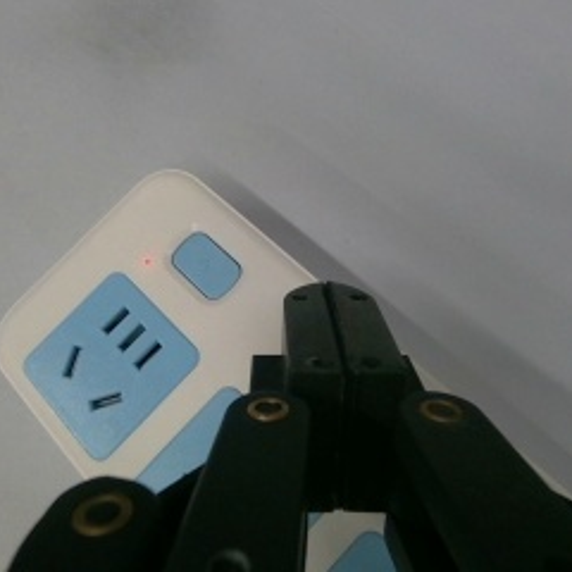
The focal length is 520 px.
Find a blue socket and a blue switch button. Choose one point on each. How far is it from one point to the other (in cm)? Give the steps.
Blue socket: at (108, 363), depth ≈ 12.3 cm
Blue switch button: at (206, 263), depth ≈ 12.7 cm
Gap in the image plane ≈ 3.3 cm
Depth gap = 12.7 - 12.3 = 0.4 cm
Distance = √(gap in the image plane² + depth gap²) = √(3.3² + 0.4²) = 3.3 cm
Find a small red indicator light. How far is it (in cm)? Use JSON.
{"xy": [146, 260], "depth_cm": 13.0}
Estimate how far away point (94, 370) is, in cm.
12.4
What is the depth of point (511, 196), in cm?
14.8
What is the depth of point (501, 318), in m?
0.139
